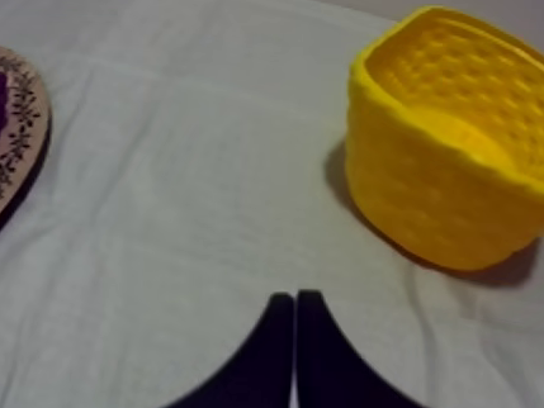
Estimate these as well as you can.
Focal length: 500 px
closer one (the point at [254, 23], the point at [439, 190]) ... the point at [439, 190]
depth at the point at [185, 344] ... 10.4 inches
distance from the point at [45, 394] to the point at [184, 181] ... 6.9 inches
